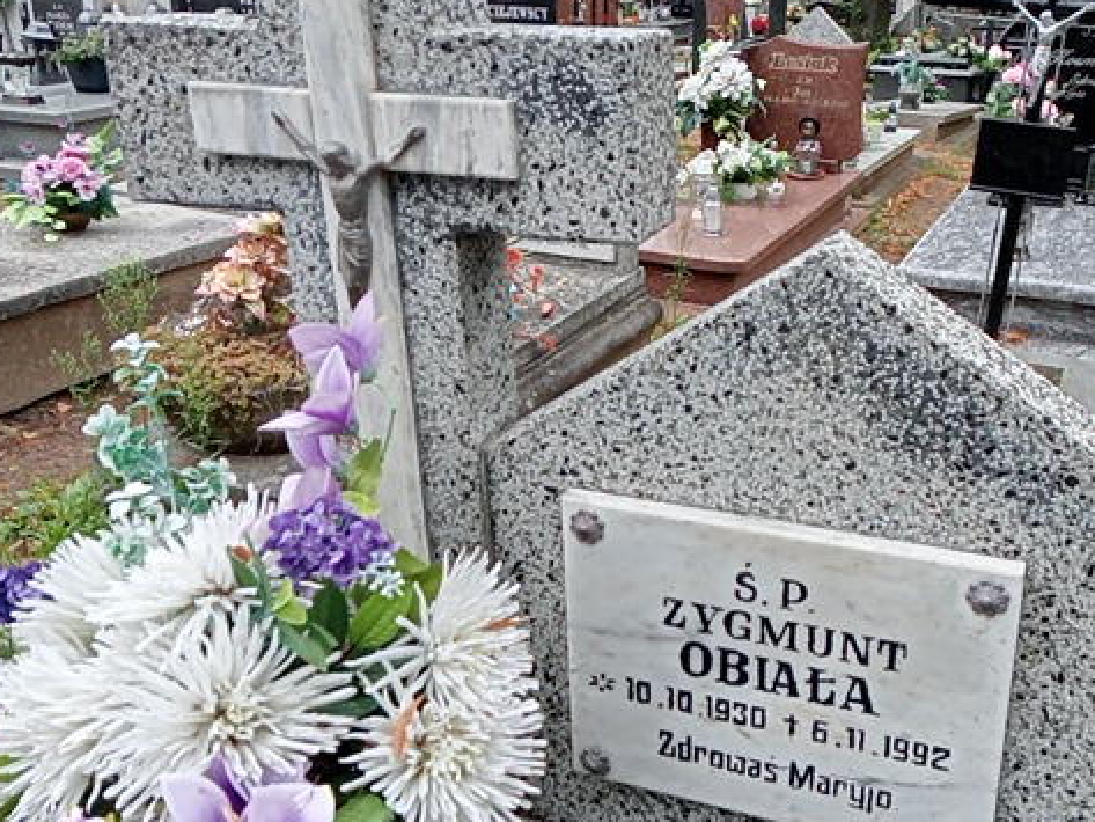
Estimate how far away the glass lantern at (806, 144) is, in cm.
611.4
